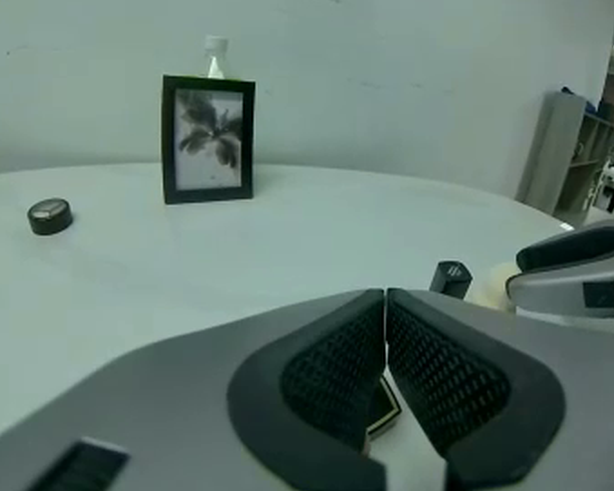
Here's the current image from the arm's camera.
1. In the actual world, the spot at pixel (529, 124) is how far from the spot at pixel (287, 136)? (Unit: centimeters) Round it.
93 cm
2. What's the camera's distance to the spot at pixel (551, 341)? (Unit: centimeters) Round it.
6 cm
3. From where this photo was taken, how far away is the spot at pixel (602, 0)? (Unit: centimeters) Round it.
48 cm
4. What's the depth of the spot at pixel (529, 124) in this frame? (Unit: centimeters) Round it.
73 cm
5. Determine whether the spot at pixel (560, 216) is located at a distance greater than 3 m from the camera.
no
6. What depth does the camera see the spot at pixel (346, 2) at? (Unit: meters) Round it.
0.37 m
